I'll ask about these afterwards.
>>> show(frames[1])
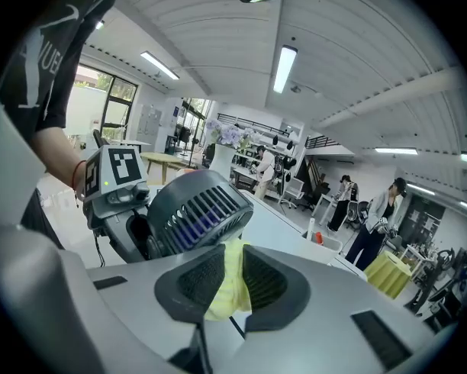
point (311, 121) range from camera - 2.9 m
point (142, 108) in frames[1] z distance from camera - 2.7 m
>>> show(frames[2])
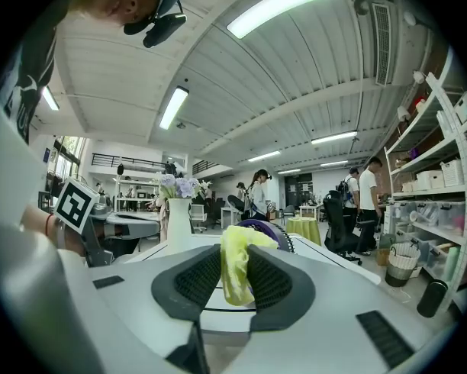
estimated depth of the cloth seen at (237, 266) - 0.1 m
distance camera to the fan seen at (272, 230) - 0.2 m
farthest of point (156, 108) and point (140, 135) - point (140, 135)
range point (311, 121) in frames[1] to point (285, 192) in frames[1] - 2.4 m
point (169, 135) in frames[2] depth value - 2.9 m
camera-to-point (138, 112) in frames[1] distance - 2.7 m
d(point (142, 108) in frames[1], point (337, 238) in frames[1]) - 6.8 m
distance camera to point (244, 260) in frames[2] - 0.1 m
